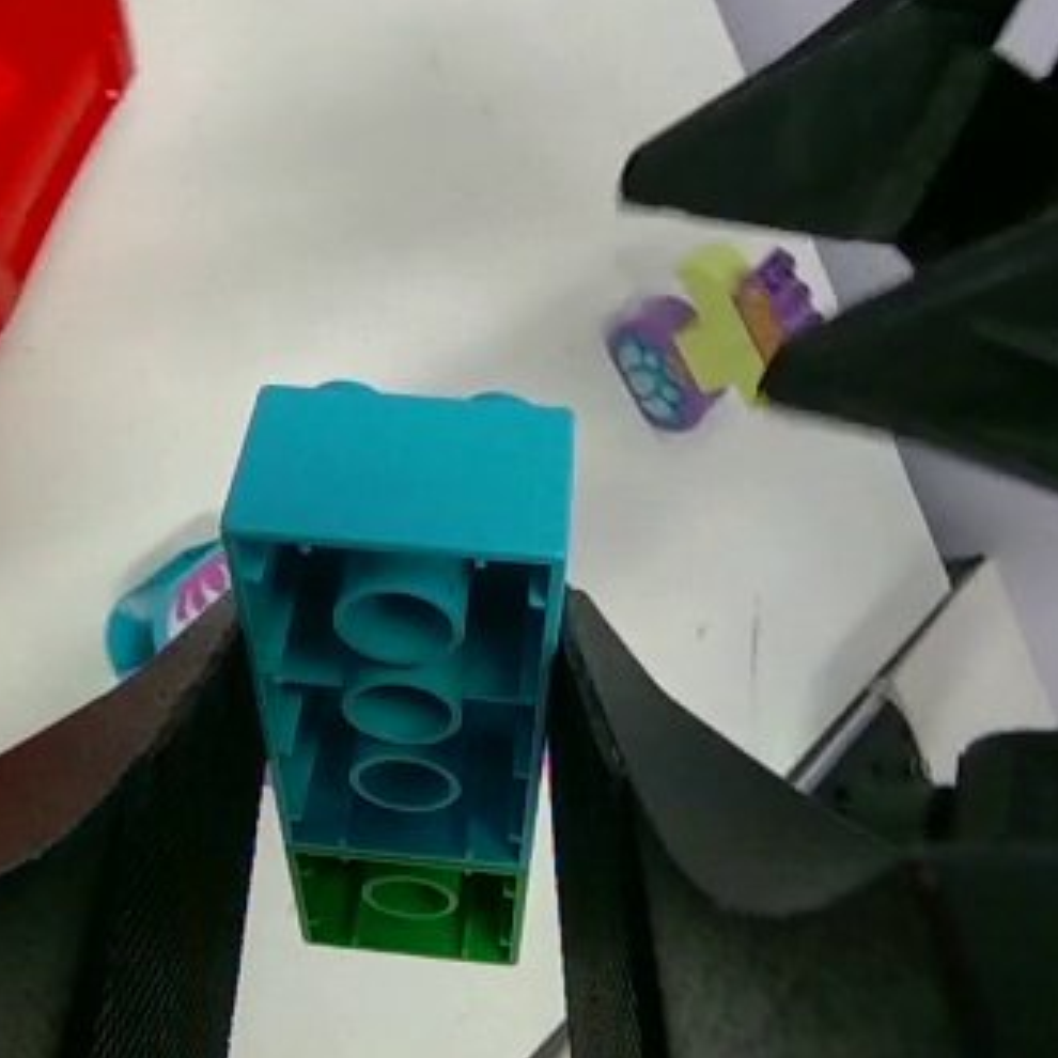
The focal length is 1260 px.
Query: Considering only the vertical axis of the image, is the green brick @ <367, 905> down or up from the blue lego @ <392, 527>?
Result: down
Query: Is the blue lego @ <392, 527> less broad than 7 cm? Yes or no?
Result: yes
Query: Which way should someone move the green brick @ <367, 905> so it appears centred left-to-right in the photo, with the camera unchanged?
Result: right
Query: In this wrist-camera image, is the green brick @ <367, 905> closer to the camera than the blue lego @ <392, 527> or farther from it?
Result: farther
